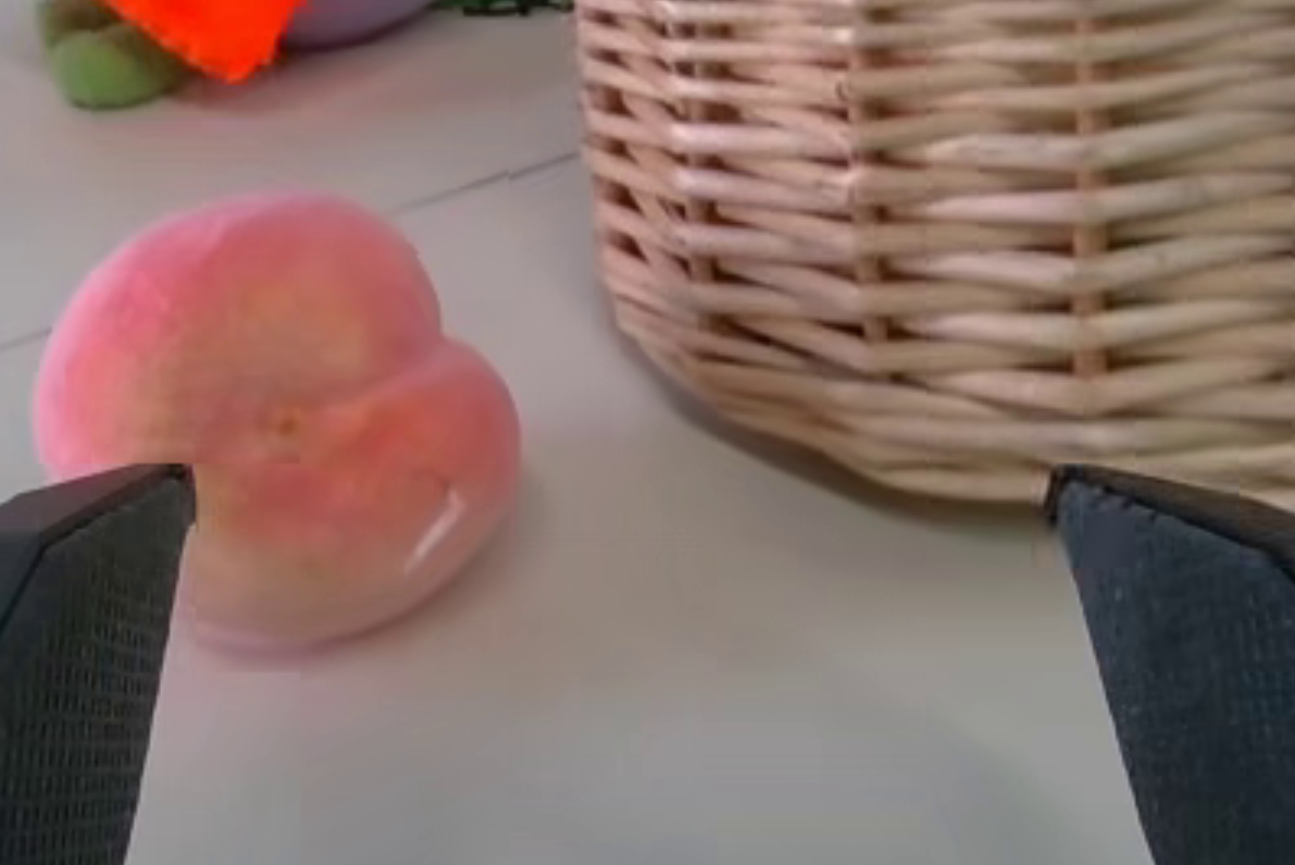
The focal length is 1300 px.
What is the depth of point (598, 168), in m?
0.25
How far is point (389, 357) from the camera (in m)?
0.20
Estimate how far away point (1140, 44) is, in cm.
16.6
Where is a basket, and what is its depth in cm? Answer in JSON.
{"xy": [1071, 37], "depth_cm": 16.8}
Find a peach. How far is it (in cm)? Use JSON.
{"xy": [259, 344], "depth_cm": 18.9}
